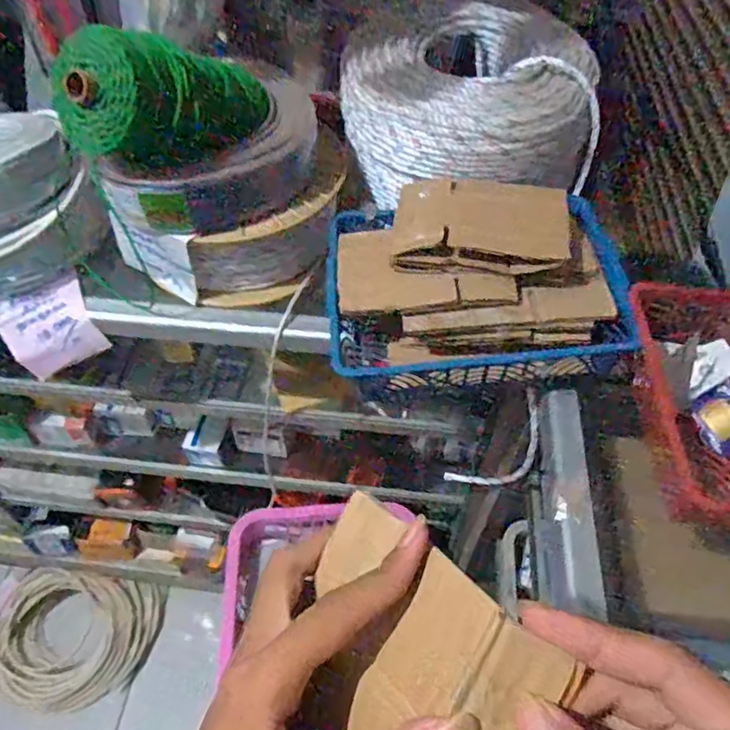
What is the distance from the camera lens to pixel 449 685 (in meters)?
0.22

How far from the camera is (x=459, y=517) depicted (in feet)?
3.36

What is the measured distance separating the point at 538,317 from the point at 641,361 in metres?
0.11

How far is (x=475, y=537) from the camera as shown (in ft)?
3.30

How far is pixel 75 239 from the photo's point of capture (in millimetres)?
737

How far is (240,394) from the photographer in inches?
44.49

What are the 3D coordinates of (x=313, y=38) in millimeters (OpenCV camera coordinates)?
(-66, -420, 779)

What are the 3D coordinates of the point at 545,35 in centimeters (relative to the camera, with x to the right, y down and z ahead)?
(22.0, -40.1, 73.6)

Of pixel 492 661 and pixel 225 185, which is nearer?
pixel 492 661

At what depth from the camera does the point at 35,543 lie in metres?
1.39

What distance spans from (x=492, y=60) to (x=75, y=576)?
1.43 metres

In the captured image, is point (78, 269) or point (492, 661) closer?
point (492, 661)

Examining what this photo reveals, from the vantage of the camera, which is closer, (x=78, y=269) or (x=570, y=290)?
(x=570, y=290)

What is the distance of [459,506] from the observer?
1025 mm

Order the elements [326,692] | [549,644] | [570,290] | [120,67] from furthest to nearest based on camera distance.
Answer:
[570,290] → [120,67] → [326,692] → [549,644]

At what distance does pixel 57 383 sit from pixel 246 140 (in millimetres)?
620

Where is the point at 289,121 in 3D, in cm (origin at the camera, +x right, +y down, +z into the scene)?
(-8.2, -26.2, 65.2)

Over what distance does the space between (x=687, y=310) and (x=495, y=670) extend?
1.624 feet

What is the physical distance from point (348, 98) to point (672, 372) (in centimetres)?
45.9

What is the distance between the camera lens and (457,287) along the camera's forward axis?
602mm

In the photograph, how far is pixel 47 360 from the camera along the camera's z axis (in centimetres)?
74.0

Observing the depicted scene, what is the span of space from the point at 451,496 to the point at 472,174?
0.57 m

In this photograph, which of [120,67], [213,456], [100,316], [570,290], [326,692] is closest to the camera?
[326,692]
